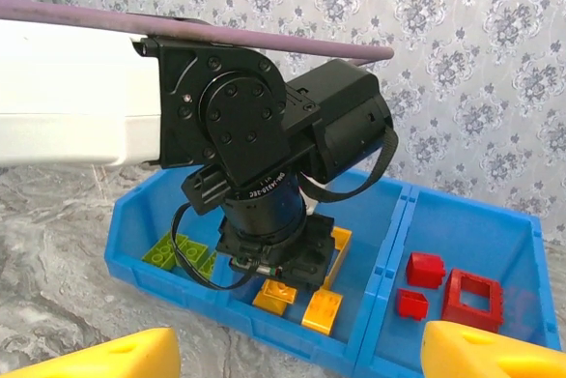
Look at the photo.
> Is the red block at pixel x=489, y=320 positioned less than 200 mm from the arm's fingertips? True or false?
false
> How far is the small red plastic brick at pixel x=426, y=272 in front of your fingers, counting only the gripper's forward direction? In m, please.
0.322 m.
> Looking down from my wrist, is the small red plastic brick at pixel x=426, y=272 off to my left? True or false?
false
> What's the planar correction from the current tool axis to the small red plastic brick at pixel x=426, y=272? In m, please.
Right by 0.165 m, then down by 0.214 m.
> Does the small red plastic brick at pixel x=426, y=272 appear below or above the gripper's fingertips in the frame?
Above.
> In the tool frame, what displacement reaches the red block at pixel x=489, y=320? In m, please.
Right by 0.219 m, then down by 0.233 m, then forward by 0.255 m.
